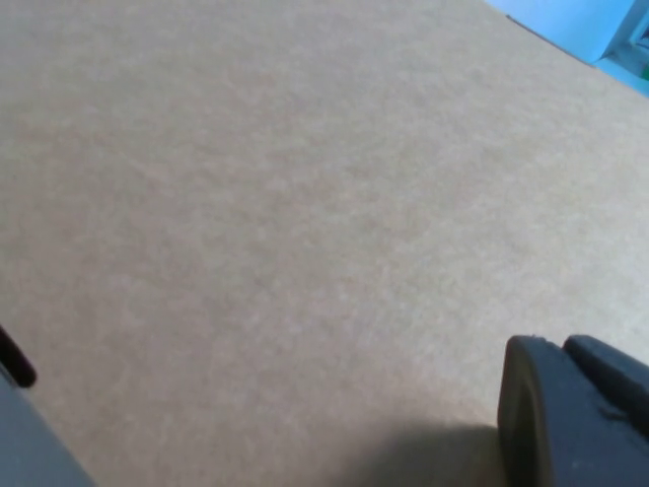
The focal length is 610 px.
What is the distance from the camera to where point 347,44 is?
0.244 metres

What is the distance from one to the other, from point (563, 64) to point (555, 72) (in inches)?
0.54

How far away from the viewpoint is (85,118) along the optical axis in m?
0.173

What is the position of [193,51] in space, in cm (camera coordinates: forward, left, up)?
(21.0, 4.3, 6.8)

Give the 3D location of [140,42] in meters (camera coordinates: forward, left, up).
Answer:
(0.206, 0.059, 0.070)

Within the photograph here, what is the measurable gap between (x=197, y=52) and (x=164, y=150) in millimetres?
56

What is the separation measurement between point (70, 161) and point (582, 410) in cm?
13.2

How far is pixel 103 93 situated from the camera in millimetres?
182

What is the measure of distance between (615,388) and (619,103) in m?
0.219

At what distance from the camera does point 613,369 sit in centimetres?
10.0

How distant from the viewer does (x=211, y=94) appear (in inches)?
7.70

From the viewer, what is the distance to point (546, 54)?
0.293 metres

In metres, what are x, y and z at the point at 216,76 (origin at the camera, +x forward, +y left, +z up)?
(0.204, 0.034, 0.058)

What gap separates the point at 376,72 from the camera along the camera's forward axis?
23.4cm

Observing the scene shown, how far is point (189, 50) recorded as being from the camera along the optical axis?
0.210 meters

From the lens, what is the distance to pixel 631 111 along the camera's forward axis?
0.903 feet

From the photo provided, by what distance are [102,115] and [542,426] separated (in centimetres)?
14.3
